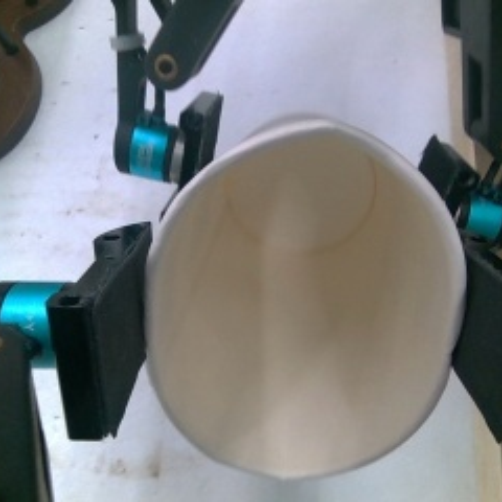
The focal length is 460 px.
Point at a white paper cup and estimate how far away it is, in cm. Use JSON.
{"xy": [306, 262], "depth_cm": 15.6}
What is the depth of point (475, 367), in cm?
8.5
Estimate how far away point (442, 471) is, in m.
0.197
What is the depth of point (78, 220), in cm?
24.8
